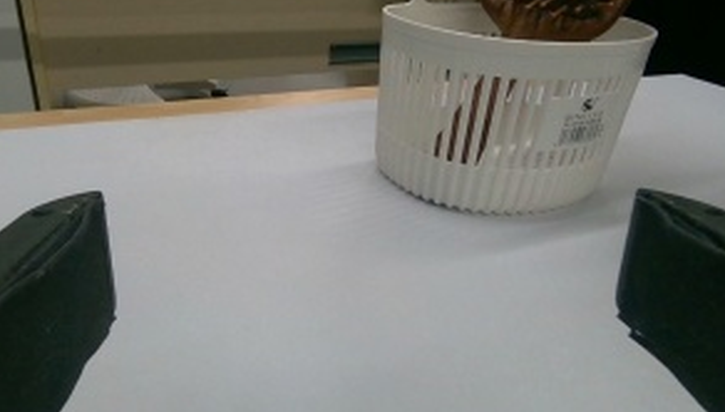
| the point at [222, 318] distance from viewpoint | 21.9 cm |
| range to the point at [16, 26] | 113.8 cm |
| line length the point at [544, 78] to the point at [83, 343] | 25.1 cm |
| additional distance the point at [157, 400] beyond the point at [83, 343] | 10.2 cm |
| the point at [73, 95] or the point at [559, 336] farther away | the point at [73, 95] |
